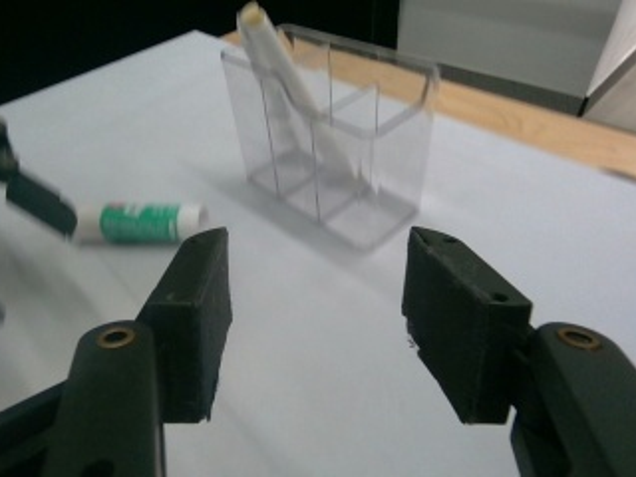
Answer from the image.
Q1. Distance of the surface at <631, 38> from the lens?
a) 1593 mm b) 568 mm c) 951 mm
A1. a) 1593 mm

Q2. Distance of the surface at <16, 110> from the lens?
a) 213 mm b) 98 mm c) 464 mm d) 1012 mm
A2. c) 464 mm

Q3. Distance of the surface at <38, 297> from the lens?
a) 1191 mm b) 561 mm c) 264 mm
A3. c) 264 mm

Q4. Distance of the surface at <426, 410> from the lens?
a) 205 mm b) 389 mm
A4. a) 205 mm

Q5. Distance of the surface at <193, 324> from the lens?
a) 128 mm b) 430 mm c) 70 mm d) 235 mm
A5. c) 70 mm

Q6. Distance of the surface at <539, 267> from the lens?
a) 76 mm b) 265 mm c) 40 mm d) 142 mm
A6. b) 265 mm

